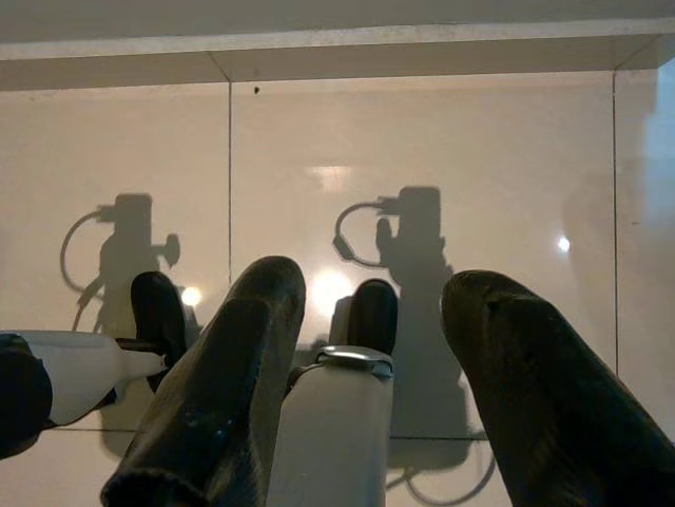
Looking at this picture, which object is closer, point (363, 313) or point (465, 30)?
point (465, 30)

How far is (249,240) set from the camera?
2.144ft

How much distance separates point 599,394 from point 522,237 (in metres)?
0.614

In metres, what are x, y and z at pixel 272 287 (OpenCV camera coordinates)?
(-0.012, 0.007, 0.080)

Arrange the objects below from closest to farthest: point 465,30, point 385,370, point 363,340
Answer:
point 385,370
point 465,30
point 363,340

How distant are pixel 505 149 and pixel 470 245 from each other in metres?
0.151

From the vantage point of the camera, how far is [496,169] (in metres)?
0.626

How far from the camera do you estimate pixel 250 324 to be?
0.222ft

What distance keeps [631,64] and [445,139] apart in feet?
0.911

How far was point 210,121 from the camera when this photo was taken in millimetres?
661

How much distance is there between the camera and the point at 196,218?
25.97 inches

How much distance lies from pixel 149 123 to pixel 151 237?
180mm

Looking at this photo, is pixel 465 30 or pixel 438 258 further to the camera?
pixel 438 258

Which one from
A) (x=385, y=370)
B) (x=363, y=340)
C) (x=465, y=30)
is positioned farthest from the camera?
(x=363, y=340)

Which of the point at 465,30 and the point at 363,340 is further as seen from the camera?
the point at 363,340

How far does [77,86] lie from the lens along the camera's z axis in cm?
66.7

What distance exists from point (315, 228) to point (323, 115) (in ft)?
0.566

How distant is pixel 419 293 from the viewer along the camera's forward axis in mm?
630

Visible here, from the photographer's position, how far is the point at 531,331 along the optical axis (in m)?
0.069

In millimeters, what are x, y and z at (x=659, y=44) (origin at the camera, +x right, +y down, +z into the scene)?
(426, -268, 556)

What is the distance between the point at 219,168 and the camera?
659mm

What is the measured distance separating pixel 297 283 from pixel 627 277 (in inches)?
26.68

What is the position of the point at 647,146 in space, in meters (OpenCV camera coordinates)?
(0.448, -0.147, 0.606)
